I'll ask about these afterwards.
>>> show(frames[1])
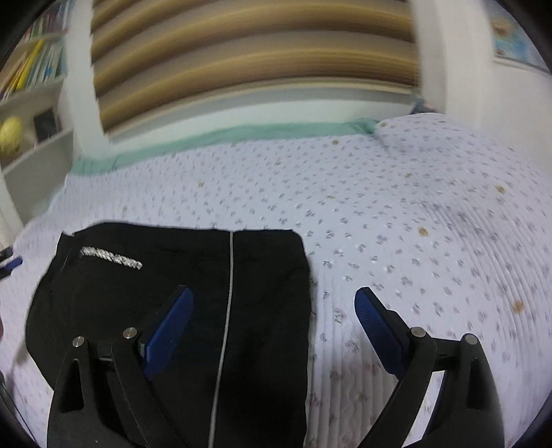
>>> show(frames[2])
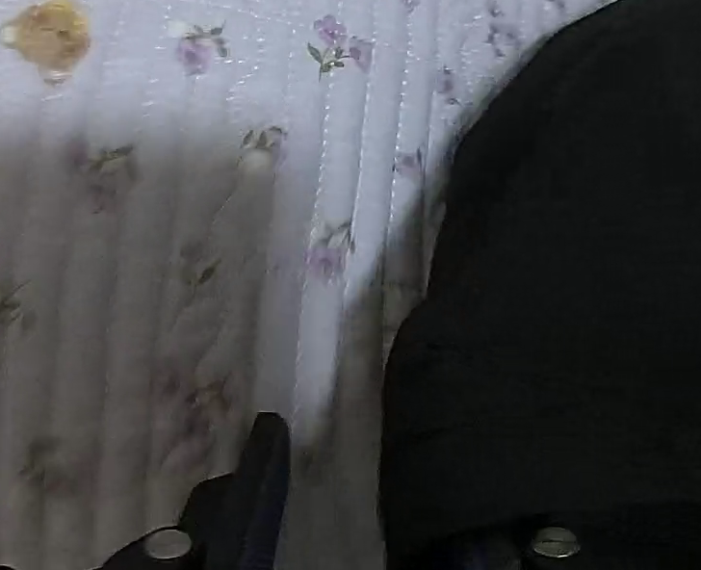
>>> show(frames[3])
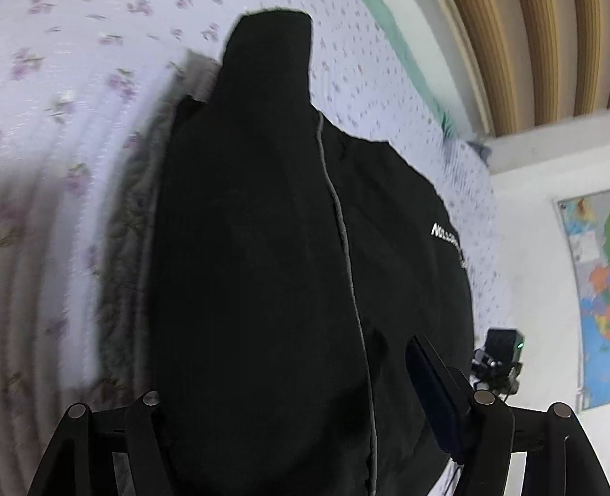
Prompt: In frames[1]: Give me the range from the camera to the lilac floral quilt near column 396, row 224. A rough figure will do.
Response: 34 centimeters, roughly.

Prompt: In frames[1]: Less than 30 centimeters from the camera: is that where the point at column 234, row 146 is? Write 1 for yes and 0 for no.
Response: 0

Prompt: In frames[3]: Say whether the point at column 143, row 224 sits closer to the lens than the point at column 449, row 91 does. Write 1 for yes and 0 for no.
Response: 1

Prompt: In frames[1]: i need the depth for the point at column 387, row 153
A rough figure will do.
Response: Roughly 54 centimeters from the viewpoint.

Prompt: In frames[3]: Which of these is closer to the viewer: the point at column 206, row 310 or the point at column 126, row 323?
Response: The point at column 206, row 310 is closest.

